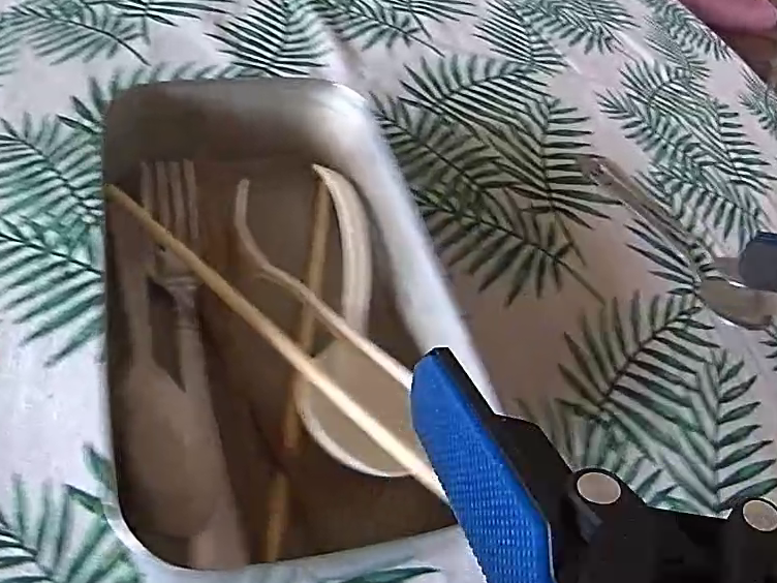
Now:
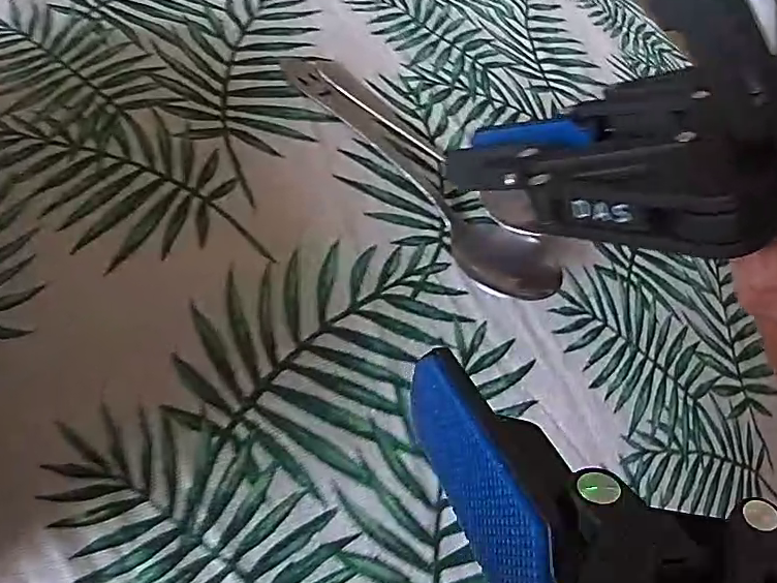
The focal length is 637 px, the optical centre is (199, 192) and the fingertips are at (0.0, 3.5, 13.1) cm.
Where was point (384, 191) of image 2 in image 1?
[656, 256]
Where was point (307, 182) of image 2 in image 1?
[611, 248]
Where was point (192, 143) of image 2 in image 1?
[535, 216]
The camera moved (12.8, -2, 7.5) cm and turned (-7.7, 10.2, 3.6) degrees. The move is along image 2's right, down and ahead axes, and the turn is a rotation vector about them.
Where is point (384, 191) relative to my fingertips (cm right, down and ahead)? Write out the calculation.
In image 1: (656, 256)
Lens distortion: too large to triangulate
Depth: about 26.2 cm
Right of the camera: about 7.8 cm
Down from the camera: about 0.0 cm
From the fingertips = (right, down, depth) - fingertips = (7.8, 0.0, 26.2) - (0.0, 3.5, 13.1) = (7.8, -3.5, 13.1) cm
Between the fingers? no
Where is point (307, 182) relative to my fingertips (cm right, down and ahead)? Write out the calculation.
In image 1: (611, 248)
Lens distortion: too large to triangulate
Depth: about 25.9 cm
Right of the camera = (x - centre x) * depth / focal length = (307 - 199) * 25.9 / 637 = 4.4 cm
Down from the camera = (y - centre y) * depth / focal length = (182 - 192) * 25.9 / 637 = -0.4 cm
From the fingertips = (right, down, depth) - fingertips = (4.4, -0.4, 25.9) - (0.0, 3.5, 13.1) = (4.4, -3.9, 12.8) cm
Between the fingers? no
